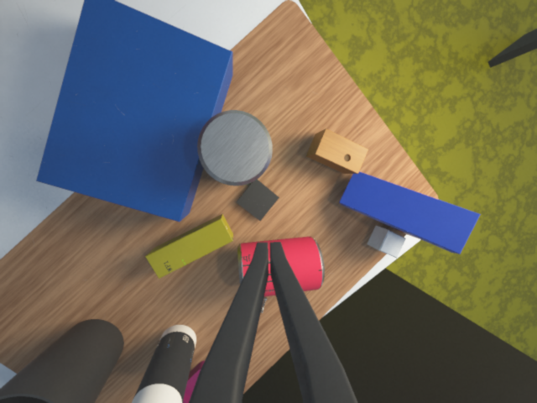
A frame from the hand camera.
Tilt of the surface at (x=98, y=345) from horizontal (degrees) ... 87
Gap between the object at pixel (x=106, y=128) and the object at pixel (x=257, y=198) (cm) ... 5.9
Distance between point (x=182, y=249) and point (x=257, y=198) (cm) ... 12.3
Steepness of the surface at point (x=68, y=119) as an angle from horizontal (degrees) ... 0
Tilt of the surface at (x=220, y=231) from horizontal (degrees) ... 0
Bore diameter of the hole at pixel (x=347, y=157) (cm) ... 1.0
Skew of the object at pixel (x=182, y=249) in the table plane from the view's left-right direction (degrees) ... 26
